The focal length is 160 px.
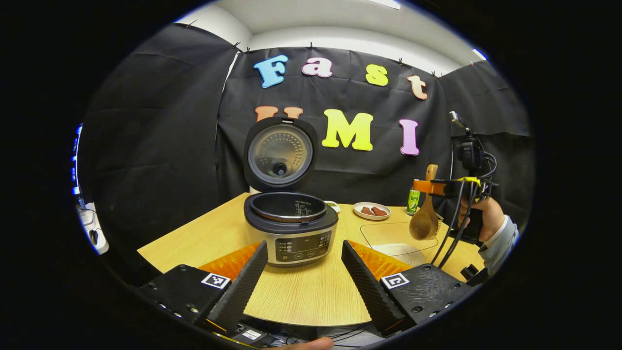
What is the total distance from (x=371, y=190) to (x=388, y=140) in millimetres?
430

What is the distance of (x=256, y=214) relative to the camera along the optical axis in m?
0.319

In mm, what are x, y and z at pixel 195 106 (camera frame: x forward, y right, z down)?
(678, -727, -509)

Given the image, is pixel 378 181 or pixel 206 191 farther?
pixel 378 181

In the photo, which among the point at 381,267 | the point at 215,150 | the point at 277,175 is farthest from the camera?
the point at 215,150

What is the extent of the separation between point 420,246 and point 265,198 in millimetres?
562

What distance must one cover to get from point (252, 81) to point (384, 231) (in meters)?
1.343

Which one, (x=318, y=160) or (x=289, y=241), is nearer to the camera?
(x=289, y=241)

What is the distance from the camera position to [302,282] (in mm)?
262

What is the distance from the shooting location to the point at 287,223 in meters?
0.295

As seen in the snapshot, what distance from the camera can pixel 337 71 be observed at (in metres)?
0.903

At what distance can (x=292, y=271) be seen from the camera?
29.8 centimetres

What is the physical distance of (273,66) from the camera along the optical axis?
2.890 ft

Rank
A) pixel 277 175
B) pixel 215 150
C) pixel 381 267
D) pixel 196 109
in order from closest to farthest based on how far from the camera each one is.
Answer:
pixel 381 267
pixel 277 175
pixel 196 109
pixel 215 150

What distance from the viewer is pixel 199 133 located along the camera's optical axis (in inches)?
30.06

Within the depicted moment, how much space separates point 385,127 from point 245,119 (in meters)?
0.982

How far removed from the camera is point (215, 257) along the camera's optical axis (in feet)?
0.939

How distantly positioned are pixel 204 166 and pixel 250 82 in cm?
76.1

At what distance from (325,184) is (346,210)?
0.979 ft

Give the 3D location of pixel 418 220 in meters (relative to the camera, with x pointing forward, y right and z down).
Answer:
(0.297, 0.264, 0.122)

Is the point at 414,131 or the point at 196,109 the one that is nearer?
the point at 196,109

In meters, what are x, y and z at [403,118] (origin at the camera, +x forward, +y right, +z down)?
(0.936, 0.700, -0.500)

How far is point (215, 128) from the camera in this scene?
870mm
